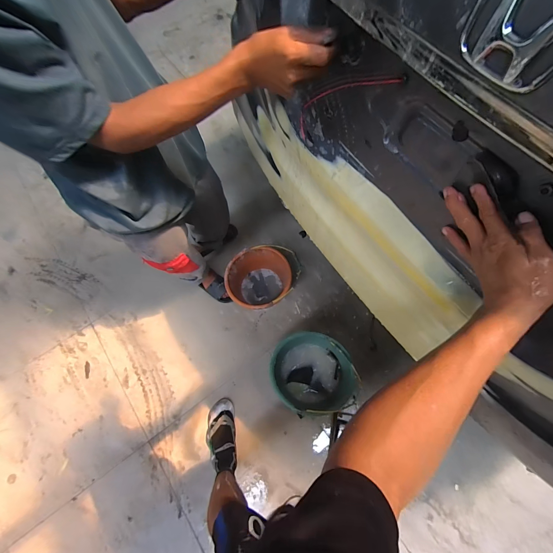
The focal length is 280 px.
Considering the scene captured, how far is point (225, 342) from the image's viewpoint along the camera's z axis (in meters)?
1.27

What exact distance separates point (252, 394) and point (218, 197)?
0.83 m

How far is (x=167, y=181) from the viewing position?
0.58 metres

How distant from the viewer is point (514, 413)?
17.65 inches

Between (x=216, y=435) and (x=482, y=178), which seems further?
(x=216, y=435)

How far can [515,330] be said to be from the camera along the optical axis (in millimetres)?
287

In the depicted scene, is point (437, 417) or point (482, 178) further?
point (482, 178)

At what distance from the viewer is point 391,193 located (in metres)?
0.44

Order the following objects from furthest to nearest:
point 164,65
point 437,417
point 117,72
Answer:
1. point 164,65
2. point 117,72
3. point 437,417

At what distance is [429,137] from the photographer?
14.32 inches

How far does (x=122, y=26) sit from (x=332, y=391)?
1169mm

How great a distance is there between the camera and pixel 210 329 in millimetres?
1285

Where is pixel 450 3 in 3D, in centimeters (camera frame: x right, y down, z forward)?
(15.0, -23.4, 23.9)

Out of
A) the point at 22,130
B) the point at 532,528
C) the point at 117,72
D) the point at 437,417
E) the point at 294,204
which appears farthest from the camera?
the point at 532,528

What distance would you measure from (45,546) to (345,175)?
5.431 ft

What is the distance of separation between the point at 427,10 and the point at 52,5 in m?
0.44

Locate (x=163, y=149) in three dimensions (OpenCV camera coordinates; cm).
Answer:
(-22.6, -25.4, 55.8)

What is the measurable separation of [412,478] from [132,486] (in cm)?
128.1

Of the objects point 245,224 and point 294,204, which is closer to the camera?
point 294,204

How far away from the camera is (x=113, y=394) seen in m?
1.23

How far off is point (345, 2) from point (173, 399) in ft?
4.37

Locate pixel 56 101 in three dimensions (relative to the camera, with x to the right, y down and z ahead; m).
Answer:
(-0.289, -0.230, 0.367)

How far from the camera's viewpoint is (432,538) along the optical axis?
39.17 inches
